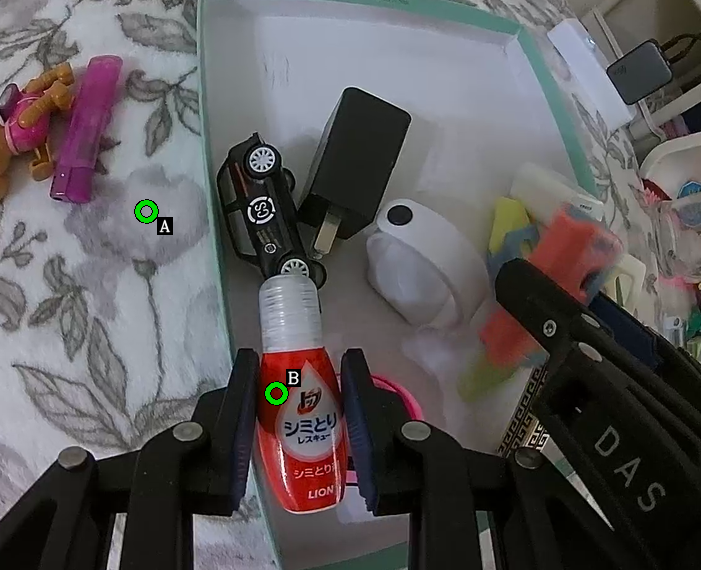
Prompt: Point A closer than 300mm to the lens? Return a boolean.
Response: True

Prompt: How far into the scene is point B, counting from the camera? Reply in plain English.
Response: Point B appears at a camera distance of 107mm.

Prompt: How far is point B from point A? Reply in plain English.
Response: Straight-line distance, point B to point A: 101mm.

